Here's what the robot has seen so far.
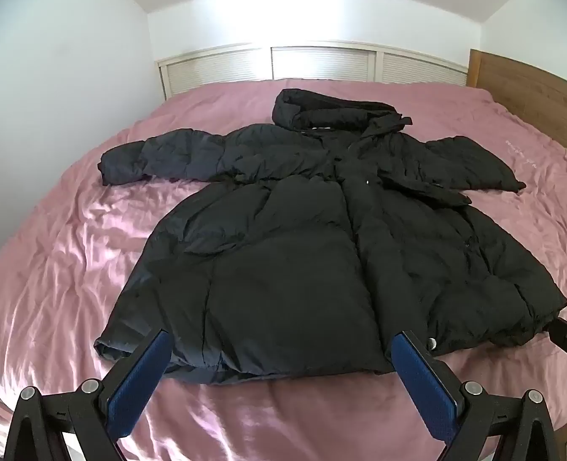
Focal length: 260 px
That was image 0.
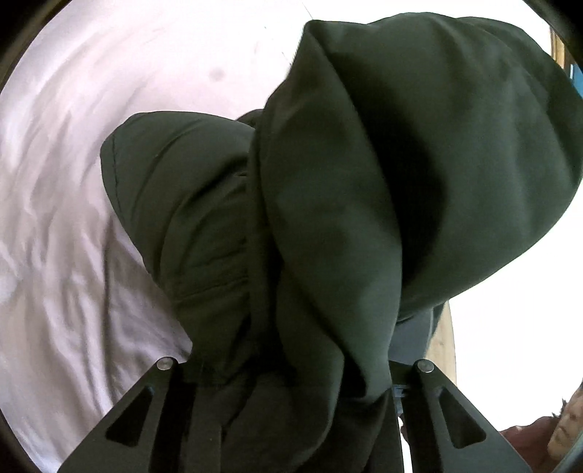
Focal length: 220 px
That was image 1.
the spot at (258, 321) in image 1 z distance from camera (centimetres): 6.9
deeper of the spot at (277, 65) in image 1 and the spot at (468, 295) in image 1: spot at (468, 295) in image 1
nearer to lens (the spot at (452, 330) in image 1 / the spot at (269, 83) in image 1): spot at (269, 83) in image 1
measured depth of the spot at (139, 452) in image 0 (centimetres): 15.3
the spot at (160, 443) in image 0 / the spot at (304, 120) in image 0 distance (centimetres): 73.4
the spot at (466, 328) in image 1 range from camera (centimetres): 94.5
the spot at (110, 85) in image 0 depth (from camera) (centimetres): 96.4
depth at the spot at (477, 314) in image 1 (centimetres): 92.1
